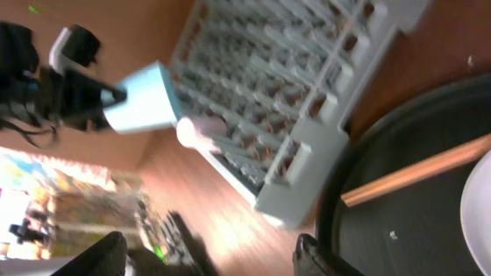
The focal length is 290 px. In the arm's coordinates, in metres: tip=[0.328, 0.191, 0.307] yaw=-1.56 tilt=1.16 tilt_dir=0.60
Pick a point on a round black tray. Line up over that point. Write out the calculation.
Round black tray: pixel (416, 260)
Where the gripper would land: (471, 268)
Gap right in the picture ≈ -0.044 m
Gap up in the picture ≈ 0.008 m
Picture right, in the arm's axes = (cos(yaw), sin(yaw)) = (cos(-1.56), sin(-1.56)) = (0.011, -1.000)
Picture up, in the arm's axes = (-sin(yaw), cos(yaw)) = (1.000, 0.011)
Move = gap right * picture right + gap up * picture up = -0.044 * (0.011, -1.000) + 0.008 * (1.000, 0.011) = (0.008, 0.044) m
Goal = tip + move = (0.328, 0.191) + (0.008, 0.044) = (0.336, 0.235) m
Length of the move = sqrt(0.008^2 + 0.044^2) = 0.045 m
Already lined up (within 0.02 m)? 0.045 >= 0.02, so no
